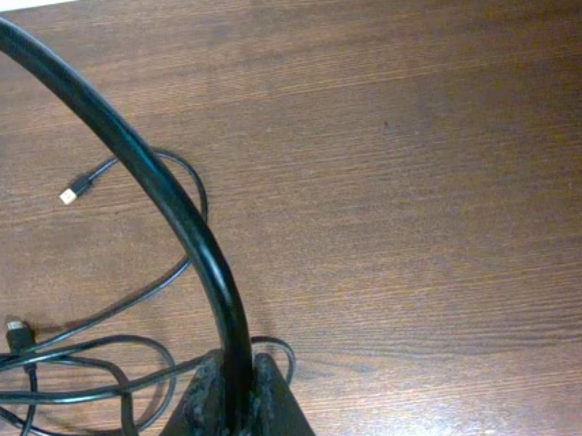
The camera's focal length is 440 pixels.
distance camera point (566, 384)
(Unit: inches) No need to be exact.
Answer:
16 in
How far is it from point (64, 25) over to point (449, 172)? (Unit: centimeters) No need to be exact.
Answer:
43 cm
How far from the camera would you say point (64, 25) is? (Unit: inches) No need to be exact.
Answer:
18 in
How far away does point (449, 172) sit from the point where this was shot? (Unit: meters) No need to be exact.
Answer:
0.44 m
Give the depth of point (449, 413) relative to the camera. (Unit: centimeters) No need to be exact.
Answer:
40 cm
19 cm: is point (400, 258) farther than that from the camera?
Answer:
Yes
